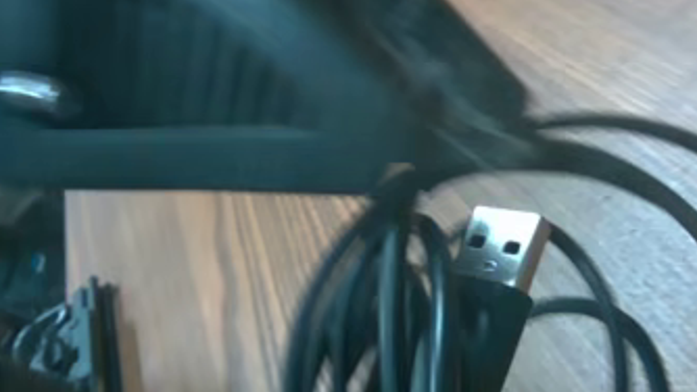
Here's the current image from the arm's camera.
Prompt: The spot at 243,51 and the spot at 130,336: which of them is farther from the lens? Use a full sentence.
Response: Given the spot at 243,51 and the spot at 130,336, the farther one from the lens is the spot at 130,336.

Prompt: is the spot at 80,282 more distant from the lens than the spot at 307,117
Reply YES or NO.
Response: YES.

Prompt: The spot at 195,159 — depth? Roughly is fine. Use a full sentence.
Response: The spot at 195,159 sits 105 millimetres from the camera.

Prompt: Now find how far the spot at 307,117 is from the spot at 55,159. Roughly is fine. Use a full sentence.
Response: The estimated distance from the spot at 307,117 to the spot at 55,159 is 47 millimetres.

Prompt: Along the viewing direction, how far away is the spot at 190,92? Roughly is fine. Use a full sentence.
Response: The distance from the camera to the spot at 190,92 is 104 millimetres.

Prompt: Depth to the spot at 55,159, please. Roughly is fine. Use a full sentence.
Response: The z-distance from the camera to the spot at 55,159 is 116 millimetres.

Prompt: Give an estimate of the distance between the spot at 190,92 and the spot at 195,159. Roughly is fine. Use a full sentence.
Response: From the spot at 190,92 to the spot at 195,159 it is 10 millimetres.

